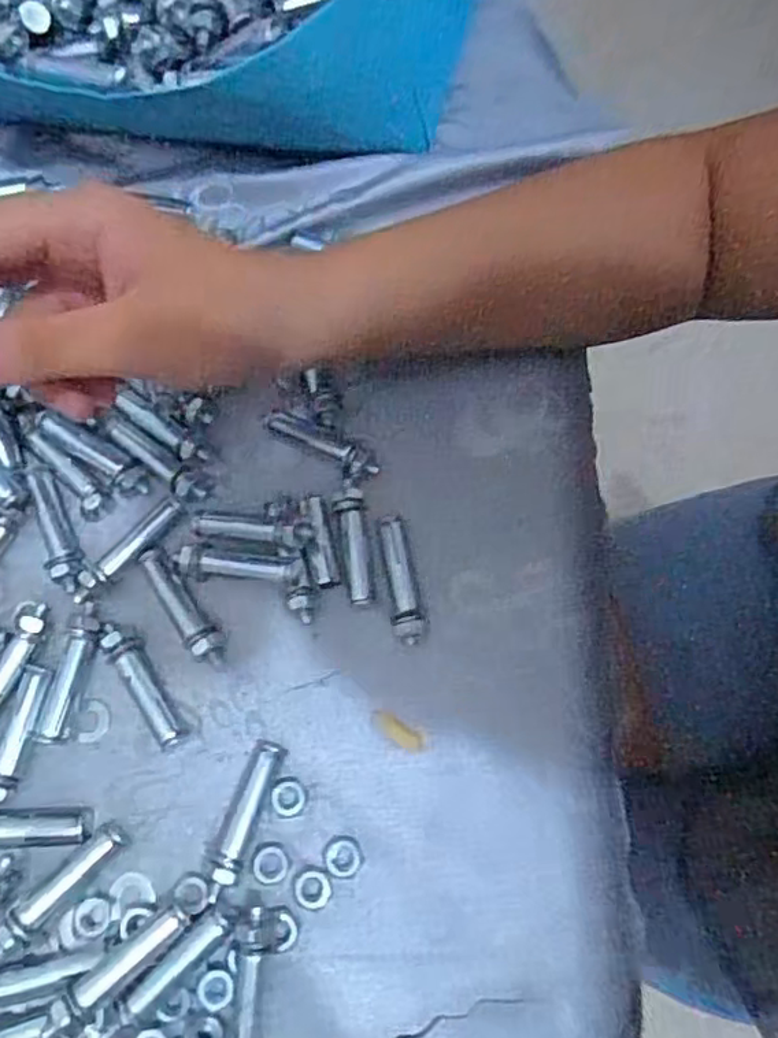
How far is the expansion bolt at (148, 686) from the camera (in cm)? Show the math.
Edge pixels: (107, 624), (179, 742)
Real size ≈ 5.4 cm
Size in the image = √((179 - 107)² + (742 - 624)²) = 138 px
Focal length ≈ 760 px
Distance = focal length · real size / size in the image = 760 · 5.4 / 138 = 29.7 cm
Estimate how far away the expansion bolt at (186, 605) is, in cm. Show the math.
Edge pixels: (142, 555), (219, 661)
Real size ≈ 5.3 cm
Size in the image = √((219 - 142)² + (661 - 555)²) = 131 px
Distance = focal length · real size / size in the image = 760 · 5.3 / 131 = 30.7 cm
